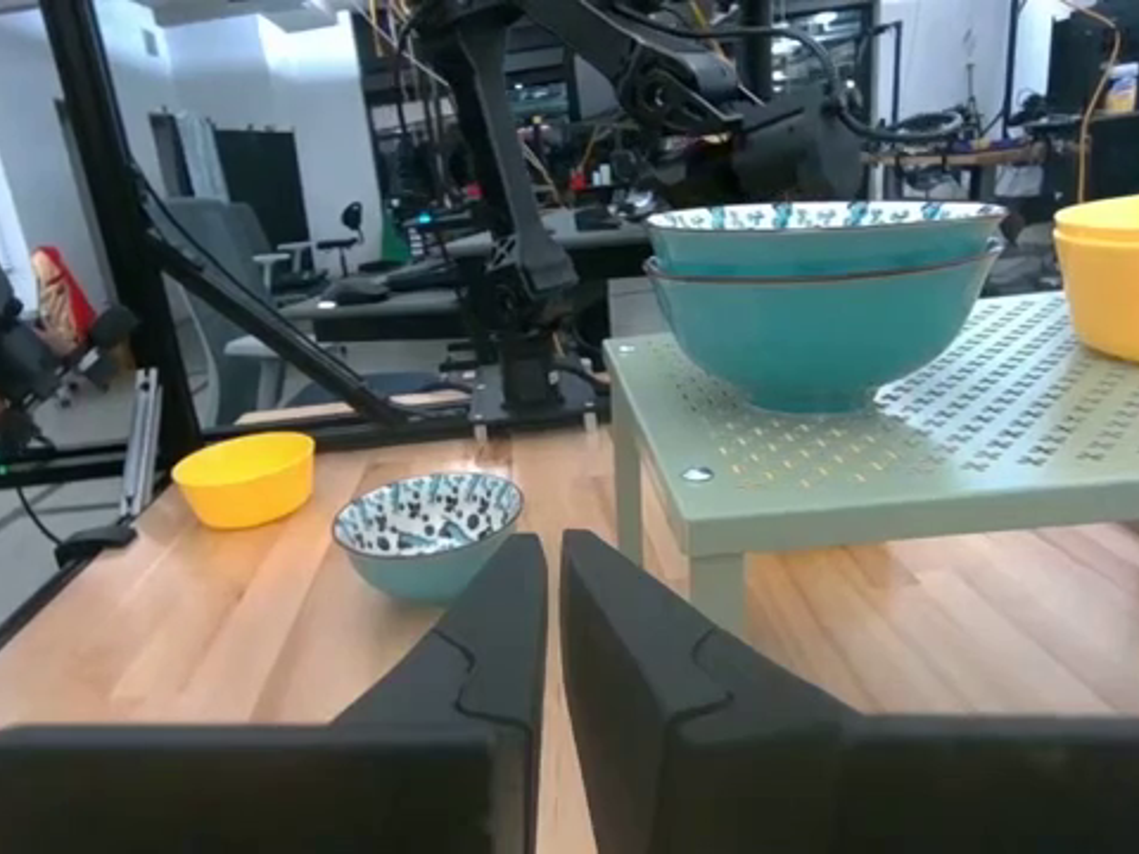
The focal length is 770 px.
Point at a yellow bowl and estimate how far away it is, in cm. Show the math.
Position in the image: (245, 478)
Endpoints: (184, 494), (312, 469)
Apparent span = sqrt((312 - 184)**2 + (494 - 469)**2) = 130 px
Physical span ~ 10.3 cm
Distance = focal length * physical span / apparent span = 770 * 10.3 / 130 = 61.0 cm
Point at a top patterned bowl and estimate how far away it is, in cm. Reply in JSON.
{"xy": [788, 238], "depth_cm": 22.9}
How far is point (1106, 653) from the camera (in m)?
0.360
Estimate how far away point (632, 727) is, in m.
0.070
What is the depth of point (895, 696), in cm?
35.2
